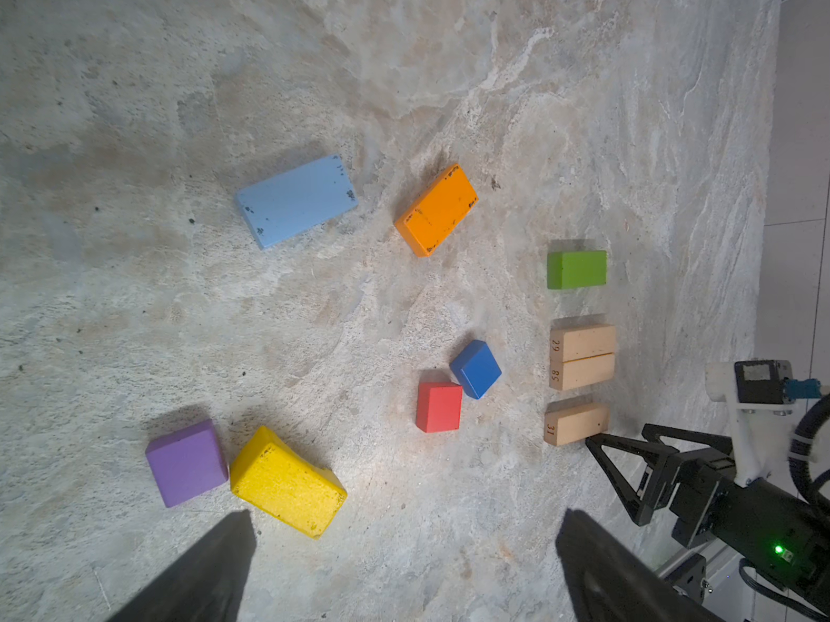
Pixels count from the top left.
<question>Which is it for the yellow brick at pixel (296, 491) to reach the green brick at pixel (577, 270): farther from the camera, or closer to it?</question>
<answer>farther</answer>
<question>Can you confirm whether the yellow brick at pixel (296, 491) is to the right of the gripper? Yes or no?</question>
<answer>no</answer>
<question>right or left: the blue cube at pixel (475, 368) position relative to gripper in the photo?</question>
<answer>right</answer>
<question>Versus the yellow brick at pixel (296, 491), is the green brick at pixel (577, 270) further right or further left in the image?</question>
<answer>right</answer>
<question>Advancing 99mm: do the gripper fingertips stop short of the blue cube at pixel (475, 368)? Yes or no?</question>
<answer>yes</answer>
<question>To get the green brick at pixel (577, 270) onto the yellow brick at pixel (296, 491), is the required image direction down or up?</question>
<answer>down</answer>
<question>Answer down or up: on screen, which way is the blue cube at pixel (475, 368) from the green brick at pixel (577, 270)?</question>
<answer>down</answer>
